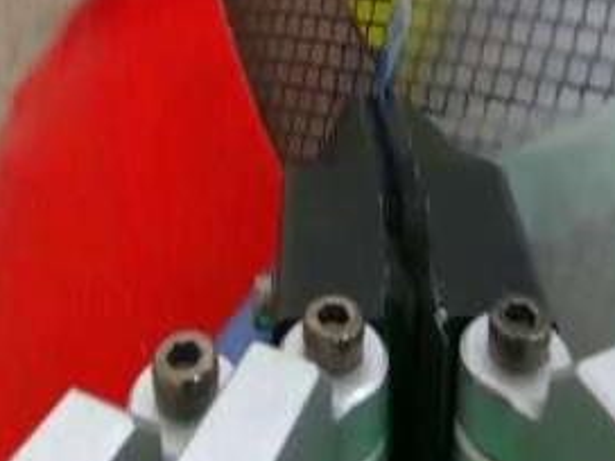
What's the camera depth reading for the point at (50, 353)?
Options: 9.9 cm | 18.1 cm
-> 18.1 cm
camera to the point at (93, 256) distance pls
Options: 7.1 cm | 11.1 cm | 4.6 cm | 17.3 cm
-> 17.3 cm
Is the point at (5, 245) less than 40 cm out from the lens?
Options: No | Yes
-> Yes
Distance from camera to the point at (44, 261): does it exceed 11 cm?
Options: Yes | No
-> Yes
